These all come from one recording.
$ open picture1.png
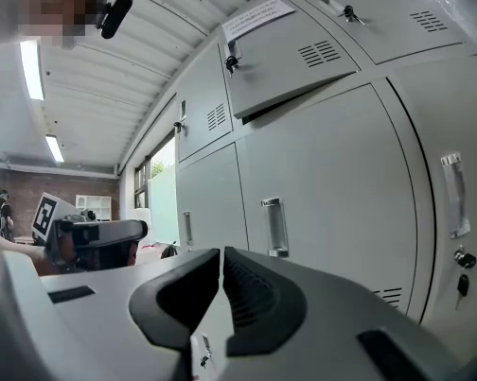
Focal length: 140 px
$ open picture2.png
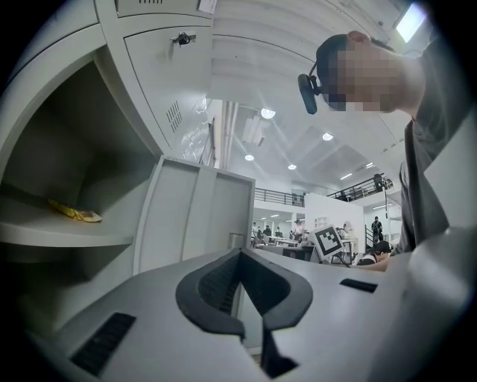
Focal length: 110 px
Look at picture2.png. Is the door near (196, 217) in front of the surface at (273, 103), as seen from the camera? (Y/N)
Y.
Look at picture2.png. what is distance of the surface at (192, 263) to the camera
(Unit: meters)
0.071 m.
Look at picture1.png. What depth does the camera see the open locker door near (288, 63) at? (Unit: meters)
0.223 m.
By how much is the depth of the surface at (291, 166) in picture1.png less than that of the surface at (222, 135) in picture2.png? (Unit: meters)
4.274 m.
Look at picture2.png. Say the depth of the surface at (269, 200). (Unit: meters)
6.335 m.
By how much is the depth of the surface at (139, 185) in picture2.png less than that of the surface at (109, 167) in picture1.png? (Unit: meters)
3.196 m.
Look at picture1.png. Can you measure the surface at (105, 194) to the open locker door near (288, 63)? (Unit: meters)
5.207 m.
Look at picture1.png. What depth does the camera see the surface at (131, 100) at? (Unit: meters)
1.531 m.
